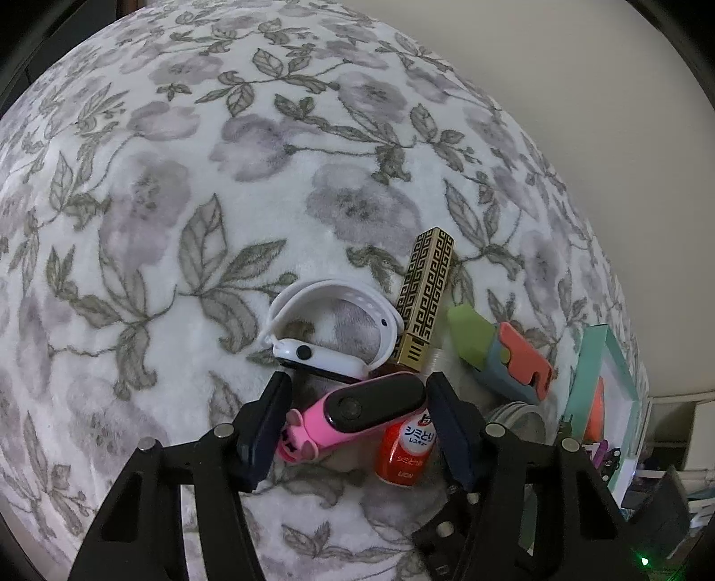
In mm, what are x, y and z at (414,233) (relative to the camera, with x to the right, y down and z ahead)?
(37, -46, 165)

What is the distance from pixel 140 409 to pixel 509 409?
200 mm

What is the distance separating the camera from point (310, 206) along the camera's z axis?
0.478ft

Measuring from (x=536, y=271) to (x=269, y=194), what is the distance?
0.715 feet

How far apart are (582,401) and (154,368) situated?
0.323 meters

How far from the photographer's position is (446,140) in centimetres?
19.5

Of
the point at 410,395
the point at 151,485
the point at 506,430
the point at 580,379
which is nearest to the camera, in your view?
the point at 151,485

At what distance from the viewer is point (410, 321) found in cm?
13.2

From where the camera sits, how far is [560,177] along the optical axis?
0.266 meters

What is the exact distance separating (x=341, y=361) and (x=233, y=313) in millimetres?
60

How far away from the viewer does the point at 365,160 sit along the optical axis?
0.536 feet

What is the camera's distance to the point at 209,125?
132mm

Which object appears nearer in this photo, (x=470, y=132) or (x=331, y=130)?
(x=331, y=130)

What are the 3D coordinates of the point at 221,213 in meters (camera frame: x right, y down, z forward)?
(-0.072, -0.050, 0.128)

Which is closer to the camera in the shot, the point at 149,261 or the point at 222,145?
the point at 149,261

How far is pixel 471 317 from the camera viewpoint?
0.154 m

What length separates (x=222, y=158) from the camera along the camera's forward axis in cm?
13.3
